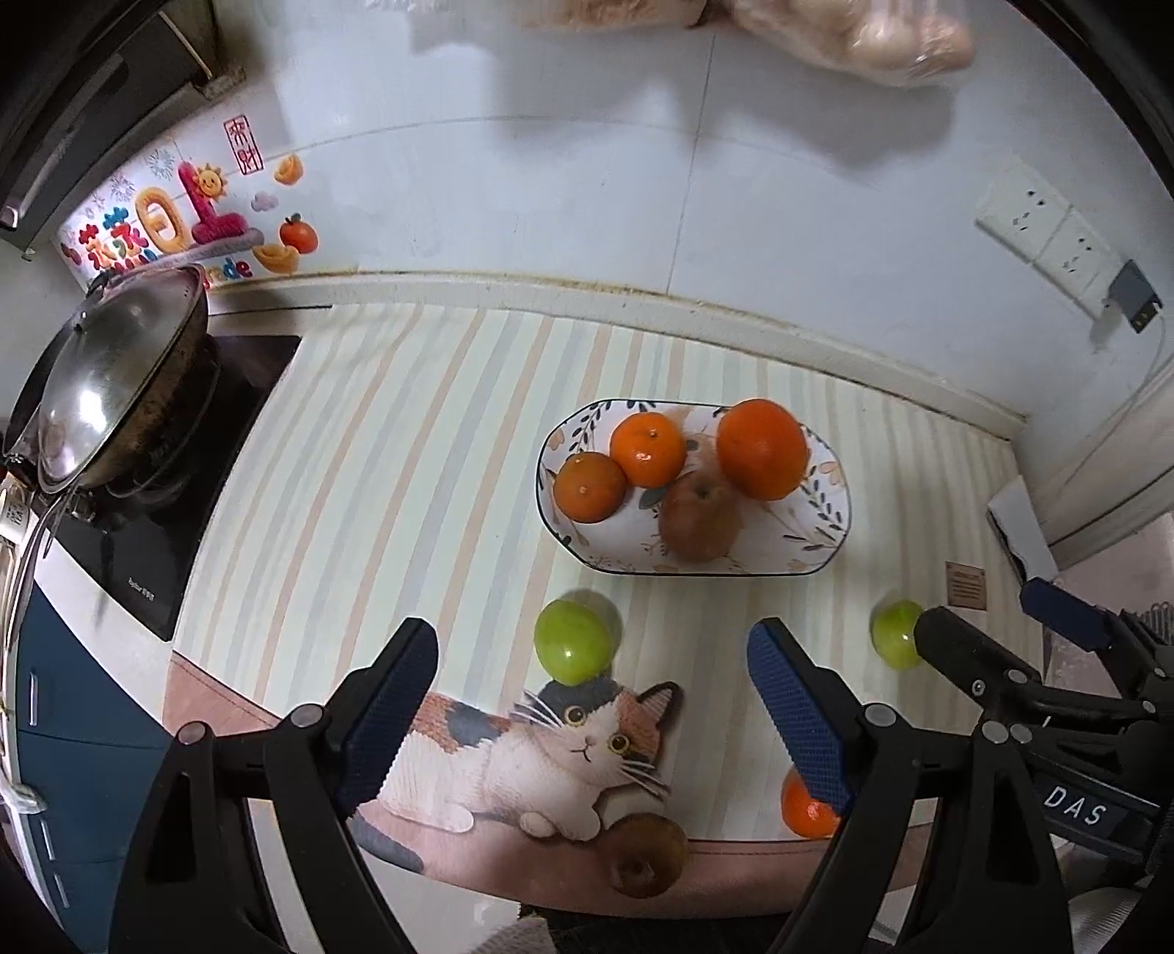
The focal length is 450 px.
Suppose the largest orange at [764, 455] is to be moved into the printed calico cat's column of the photo. Is the needed shift toward the right?
no
A tool is carried from the printed calico cat straight over to the largest orange at [764, 455]. Does it head left or right in the picture?
right
If I poke the leaf-patterned plate at [792, 534] on its left side, will it slide toward the centre of the photo?
no
If objects were handed over in order from the top of the image to the bottom, which of the green fruit at [572, 641] or the largest orange at [764, 455] would be handed over first?
the largest orange
